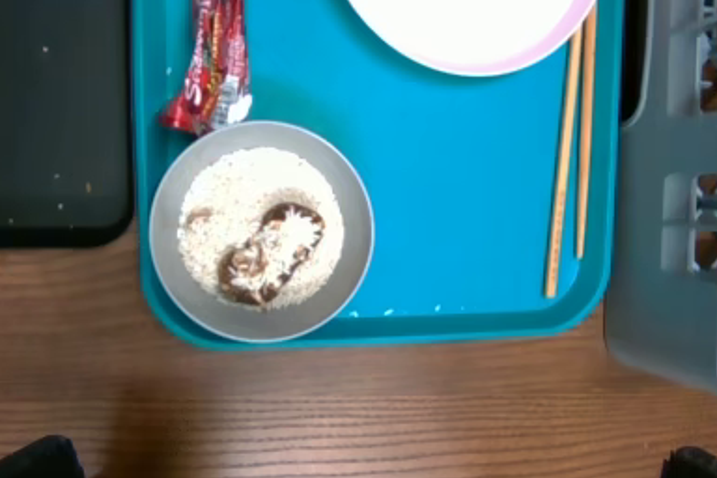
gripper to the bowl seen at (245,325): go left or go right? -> Left.
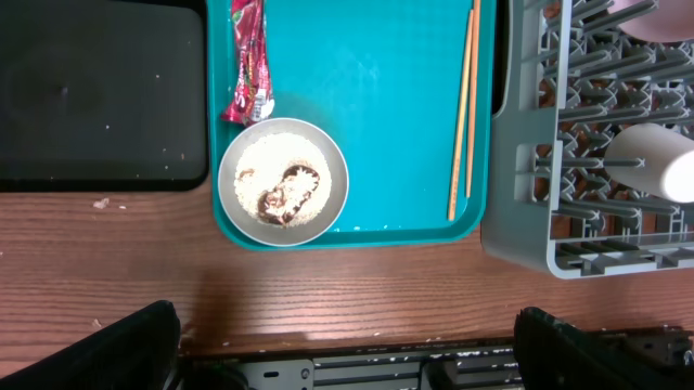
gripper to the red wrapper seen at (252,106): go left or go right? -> Left.
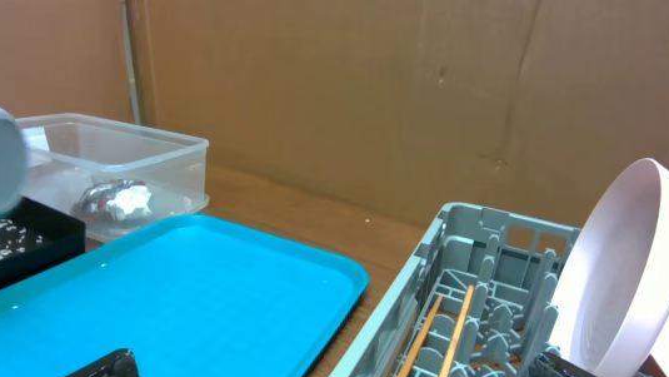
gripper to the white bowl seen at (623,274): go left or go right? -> Right.
